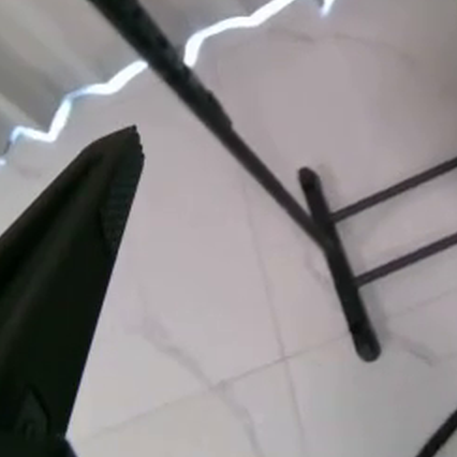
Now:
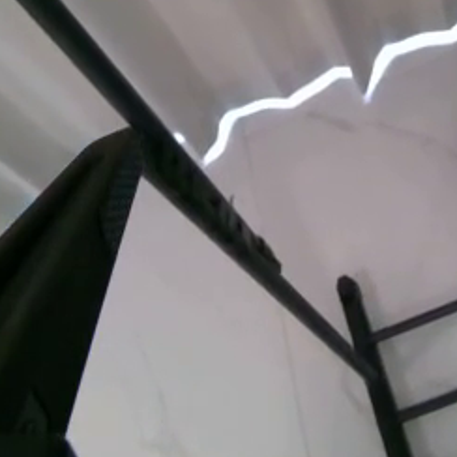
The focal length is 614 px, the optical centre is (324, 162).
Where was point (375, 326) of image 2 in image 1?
[333, 208]
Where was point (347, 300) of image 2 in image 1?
[308, 188]
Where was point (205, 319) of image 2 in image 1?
[180, 217]
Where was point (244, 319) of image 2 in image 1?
[215, 214]
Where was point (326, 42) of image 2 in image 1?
out of view
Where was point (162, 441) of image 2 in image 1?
[144, 323]
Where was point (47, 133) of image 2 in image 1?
[24, 58]
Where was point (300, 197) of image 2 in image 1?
[264, 105]
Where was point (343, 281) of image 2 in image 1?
[304, 172]
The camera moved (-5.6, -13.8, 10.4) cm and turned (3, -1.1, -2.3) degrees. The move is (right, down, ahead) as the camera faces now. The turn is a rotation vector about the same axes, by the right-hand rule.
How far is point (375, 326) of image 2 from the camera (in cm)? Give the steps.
Match in image 1: (333, 208)
Lens distortion: small
With the camera's turn undone = (333, 208) rotated by (-3, 1.1, 2.3) degrees = (342, 241)
Shift in y = 241 − 326 = -85 px
Pixels from centre = 241 − 162 = 79 px
Depth = (focal length × move down − pixels from centre × move ahead) / shift = (614 × (-13.8) − 79 × 10.4) / (-85) = (-8473.2 − 821.6) / (-85) = -9294.8 / (-85) = 109.4 cm
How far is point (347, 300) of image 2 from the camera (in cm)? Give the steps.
Match in image 1: (308, 188)
Lens distortion: small
With the camera's turn undone = (308, 188) rotated by (-3, 1.1, 2.3) degrees = (318, 220)
Shift in y = 220 − 300 = -80 px
Pixels from centre = 220 − 162 = 58 px
Depth = (focal length × move down − pixels from centre × move ahead) / shift = (614 × (-13.8) − 58 × 10.4) / (-80) = (-8473.2 − 603.2) / (-80) = -9076.4 / (-80) = 113.5 cm
